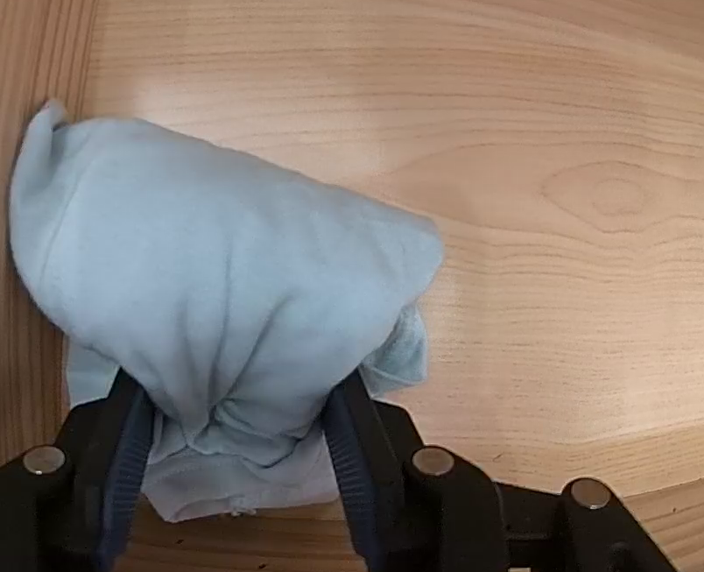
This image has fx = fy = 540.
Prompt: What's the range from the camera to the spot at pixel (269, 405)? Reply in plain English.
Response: 11.0 cm or so.

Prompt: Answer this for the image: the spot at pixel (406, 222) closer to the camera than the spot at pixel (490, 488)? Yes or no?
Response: No

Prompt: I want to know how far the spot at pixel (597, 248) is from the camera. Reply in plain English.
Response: About 16.5 cm from the camera.

